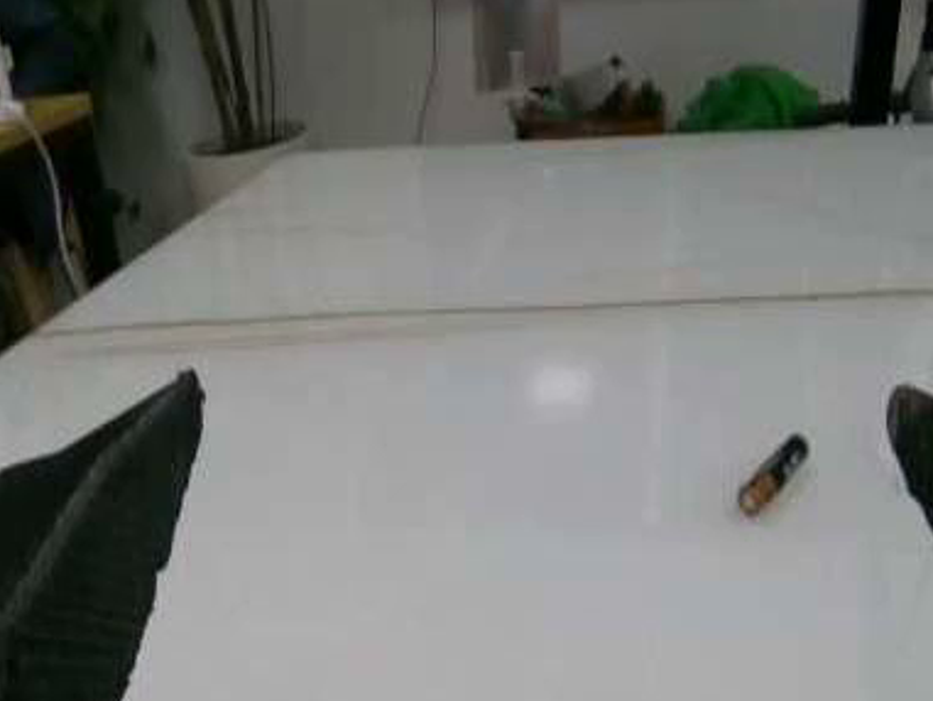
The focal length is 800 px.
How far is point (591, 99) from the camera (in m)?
1.935
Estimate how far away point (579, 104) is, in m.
1.946
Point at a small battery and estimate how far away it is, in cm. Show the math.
Pixel: (784, 464)
Endpoints: (742, 510), (806, 442)
Span in the image = √((806 − 742)² + (510 − 442)²) = 93 px
Physical span ≈ 3.5 cm
Depth = focal length × physical span / span in the image = 800 × 3.5 / 93 = 30.1 cm
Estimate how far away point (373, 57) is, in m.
2.379
